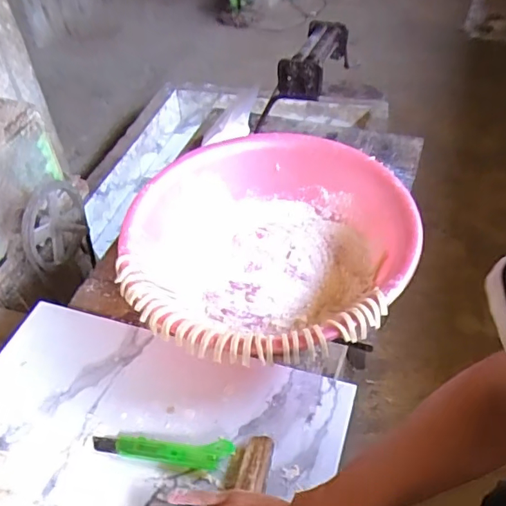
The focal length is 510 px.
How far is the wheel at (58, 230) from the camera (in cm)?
112.5
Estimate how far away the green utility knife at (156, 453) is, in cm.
61.2
